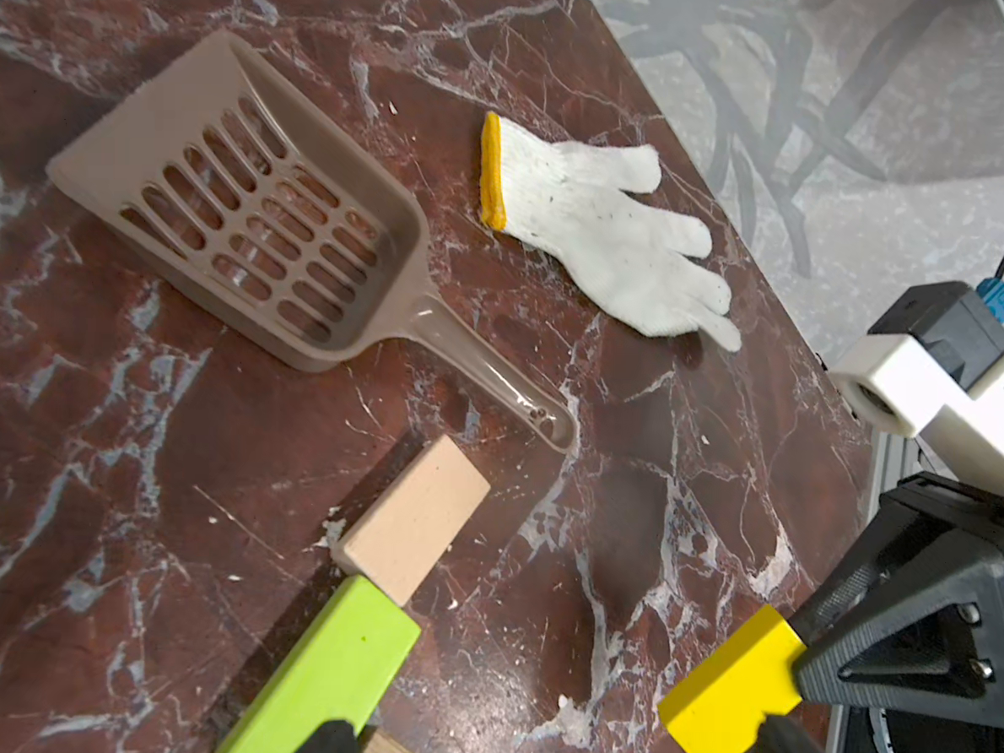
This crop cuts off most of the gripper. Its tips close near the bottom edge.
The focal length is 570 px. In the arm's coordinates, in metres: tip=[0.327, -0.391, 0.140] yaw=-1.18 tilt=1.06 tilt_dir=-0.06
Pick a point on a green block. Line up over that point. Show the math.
Green block: pixel (332, 679)
Going straight down, the gripper lands at: (317, 728)
Offset right in the image ≈ -0.002 m
Offset up in the image ≈ 0.014 m
Image right, in the arm's axes = (cos(yaw), sin(yaw)) = (cos(-1.18), sin(-1.18)) = (0.381, -0.925)
Image up, in the arm's axes = (-sin(yaw), cos(yaw)) = (0.925, 0.381)
Move = offset right × image right + offset up × image up = -0.002 × (0.381, -0.925) + 0.014 × (0.925, 0.381) = (0.012, 0.007) m
New position = tip + move = (0.327, -0.391) + (0.012, 0.007) = (0.339, -0.384) m
Length of the move = √(0.012² + 0.007²) = 0.014 m
Lined up already (within 0.02 m)? 0.014 < 0.02, so yes
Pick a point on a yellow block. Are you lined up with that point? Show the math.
Yellow block: pixel (715, 707)
Going straight down, the gripper lands at: (317, 728)
Offset right in the image ≈ 0.129 m
Offset up in the image ≈ 0.005 m
Image right, in the arm's axes = (cos(yaw), sin(yaw)) = (cos(-1.18), sin(-1.18)) = (0.381, -0.925)
Image up, in the arm's axes = (-sin(yaw), cos(yaw)) = (0.925, 0.381)
Move = offset right × image right + offset up × image up = 0.129 × (0.381, -0.925) + 0.005 × (0.925, 0.381) = (0.054, -0.117) m
New position = tip + move = (0.327, -0.391) + (0.054, -0.117) = (0.381, -0.508) m
Length of the move = √(0.054² + (-0.117)²) = 0.129 m
Lined up (within 0.02 m)? 0.129 ≥ 0.02, so no
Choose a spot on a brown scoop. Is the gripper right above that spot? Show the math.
Brown scoop: pixel (242, 193)
Going straight down, the gripper lands at: (317, 728)
Offset right in the image ≈ -0.060 m
Offset up in the image ≈ 0.172 m
Image right, in the arm's axes = (cos(yaw), sin(yaw)) = (cos(-1.18), sin(-1.18)) = (0.381, -0.925)
Image up, in the arm's axes = (-sin(yaw), cos(yaw)) = (0.925, 0.381)
Move = offset right × image right + offset up × image up = -0.060 × (0.381, -0.925) + 0.172 × (0.925, 0.381) = (0.136, 0.121) m
New position = tip + move = (0.327, -0.391) + (0.136, 0.121) = (0.463, -0.270) m
Length of the move = √(0.136² + 0.121²) = 0.182 m
Lined up (within 0.02 m)? 0.182 ≥ 0.02, so no
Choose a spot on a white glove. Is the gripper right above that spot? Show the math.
White glove: pixel (557, 201)
Going straight down, the gripper lands at: (317, 728)
Offset right in the image ≈ 0.087 m
Offset up in the image ≈ 0.253 m
Image right, in the arm's axes = (cos(yaw), sin(yaw)) = (cos(-1.18), sin(-1.18)) = (0.381, -0.925)
Image up, in the arm's axes = (-sin(yaw), cos(yaw)) = (0.925, 0.381)
Move = offset right × image right + offset up × image up = 0.087 × (0.381, -0.925) + 0.253 × (0.925, 0.381) = (0.267, 0.016) m
New position = tip + move = (0.327, -0.391) + (0.267, 0.016) = (0.594, -0.375) m
Length of the move = √(0.267² + 0.016²) = 0.267 m
Lined up (within 0.02 m)? 0.267 ≥ 0.02, so no
